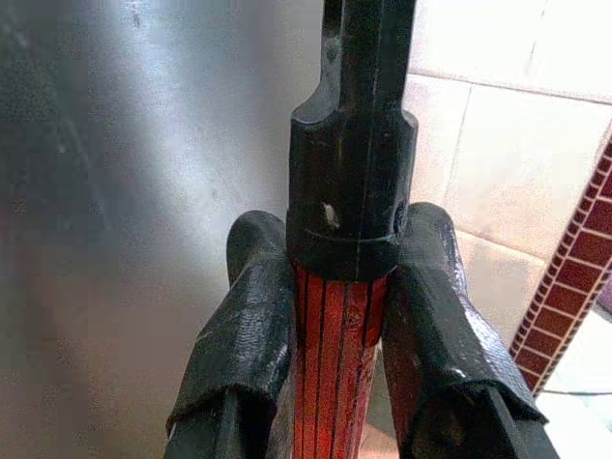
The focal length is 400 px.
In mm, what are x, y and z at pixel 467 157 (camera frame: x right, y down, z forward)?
(241, -108, 586)

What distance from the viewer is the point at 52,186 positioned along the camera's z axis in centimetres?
21.4

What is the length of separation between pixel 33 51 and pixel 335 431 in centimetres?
21.0

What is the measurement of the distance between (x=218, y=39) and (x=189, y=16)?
0.088ft

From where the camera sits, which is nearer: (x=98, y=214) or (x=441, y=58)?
(x=98, y=214)

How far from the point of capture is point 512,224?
591 millimetres

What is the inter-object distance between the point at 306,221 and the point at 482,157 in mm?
573

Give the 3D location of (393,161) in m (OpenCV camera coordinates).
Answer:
(0.014, -0.011, 0.064)

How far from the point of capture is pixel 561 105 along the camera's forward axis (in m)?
0.482

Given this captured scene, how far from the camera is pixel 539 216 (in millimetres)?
561

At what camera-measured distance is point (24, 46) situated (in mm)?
183

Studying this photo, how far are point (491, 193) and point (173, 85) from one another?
497mm

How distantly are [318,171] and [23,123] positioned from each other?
0.193 meters

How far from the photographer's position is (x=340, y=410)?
97 mm

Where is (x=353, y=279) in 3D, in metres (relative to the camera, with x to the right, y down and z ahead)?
(0.009, 0.009, 0.074)

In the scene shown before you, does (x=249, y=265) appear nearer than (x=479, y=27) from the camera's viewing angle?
Yes

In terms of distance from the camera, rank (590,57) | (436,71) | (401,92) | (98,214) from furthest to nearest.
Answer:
1. (436,71)
2. (590,57)
3. (98,214)
4. (401,92)

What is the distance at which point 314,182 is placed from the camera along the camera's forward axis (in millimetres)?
67

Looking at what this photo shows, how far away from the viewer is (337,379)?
90mm

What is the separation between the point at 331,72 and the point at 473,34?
536 millimetres

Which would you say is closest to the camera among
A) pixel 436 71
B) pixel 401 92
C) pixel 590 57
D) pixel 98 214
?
pixel 401 92

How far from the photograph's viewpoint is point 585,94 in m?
0.462

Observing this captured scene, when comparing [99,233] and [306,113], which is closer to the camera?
[306,113]
